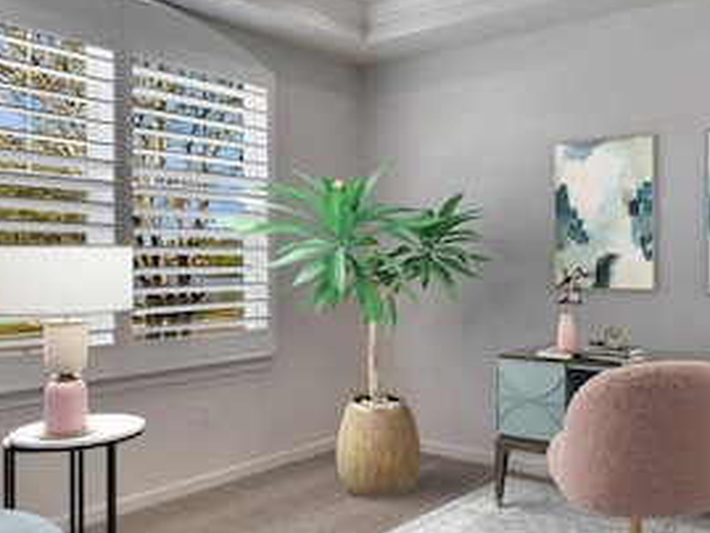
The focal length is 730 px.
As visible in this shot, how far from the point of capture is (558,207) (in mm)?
3896

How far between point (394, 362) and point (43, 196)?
2.30 metres

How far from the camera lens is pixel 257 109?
4.29 m

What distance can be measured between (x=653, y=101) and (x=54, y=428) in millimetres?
3027

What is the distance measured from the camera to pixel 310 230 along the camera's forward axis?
12.4 feet

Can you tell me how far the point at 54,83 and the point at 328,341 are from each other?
7.05ft

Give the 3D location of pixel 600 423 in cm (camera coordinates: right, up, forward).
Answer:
(80, -50, 227)

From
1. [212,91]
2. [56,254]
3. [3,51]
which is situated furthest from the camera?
[212,91]

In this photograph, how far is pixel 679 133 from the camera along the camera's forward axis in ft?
11.2

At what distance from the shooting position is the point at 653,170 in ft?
11.5

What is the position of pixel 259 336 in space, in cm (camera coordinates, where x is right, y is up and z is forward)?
(-51, -40, 434)

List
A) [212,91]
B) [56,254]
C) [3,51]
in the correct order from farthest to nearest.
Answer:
[212,91], [3,51], [56,254]

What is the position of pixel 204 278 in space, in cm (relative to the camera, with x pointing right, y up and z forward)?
(-77, -6, 406)

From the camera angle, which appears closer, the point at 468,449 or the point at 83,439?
the point at 83,439

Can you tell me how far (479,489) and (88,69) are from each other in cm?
280

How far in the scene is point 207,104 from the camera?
4.04m

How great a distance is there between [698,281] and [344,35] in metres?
2.41

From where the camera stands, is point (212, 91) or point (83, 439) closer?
point (83, 439)

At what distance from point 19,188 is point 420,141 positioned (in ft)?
7.40

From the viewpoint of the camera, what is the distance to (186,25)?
12.9ft

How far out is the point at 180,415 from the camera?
3.97 metres

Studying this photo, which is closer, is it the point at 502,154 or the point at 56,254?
the point at 56,254

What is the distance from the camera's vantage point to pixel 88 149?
3.59 meters
